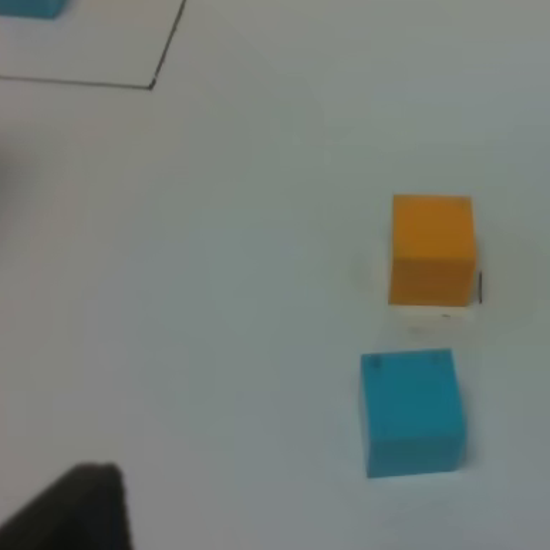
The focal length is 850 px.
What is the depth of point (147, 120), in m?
0.523
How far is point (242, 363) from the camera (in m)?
0.413
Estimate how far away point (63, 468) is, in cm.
37.6
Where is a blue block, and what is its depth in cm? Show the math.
Pixel: (410, 411)
Opposite edges: (410, 351), (418, 473)
Span in pixels = √((418 - 410)² + (473 - 351)²) = 122 px
Actual span ≈ 5.3 cm
Depth = focal length × actual span / span in pixels = 850 × 5.3 / 122 = 36.9 cm
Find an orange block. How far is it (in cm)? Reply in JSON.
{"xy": [431, 247], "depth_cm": 40.9}
